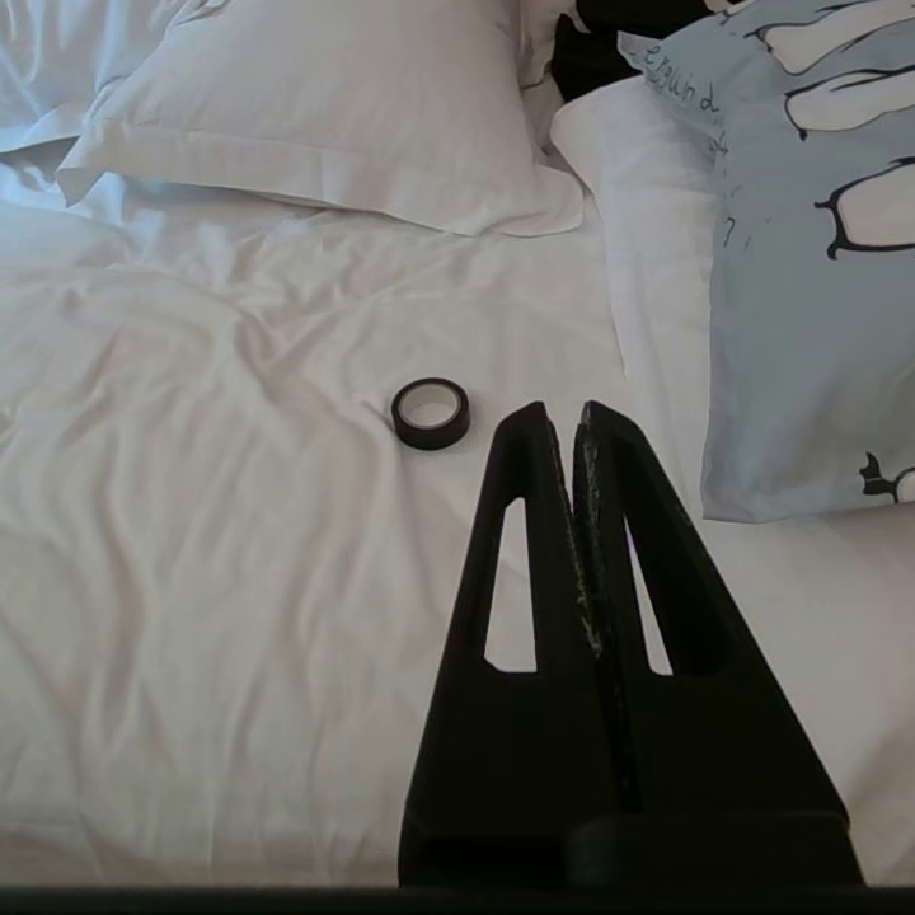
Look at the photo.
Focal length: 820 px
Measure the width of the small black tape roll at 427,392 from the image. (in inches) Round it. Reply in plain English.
Width-wise, the small black tape roll at 427,392 comes in at 2 in.

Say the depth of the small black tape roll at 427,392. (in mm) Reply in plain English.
The small black tape roll at 427,392 sits 595 mm from the camera.

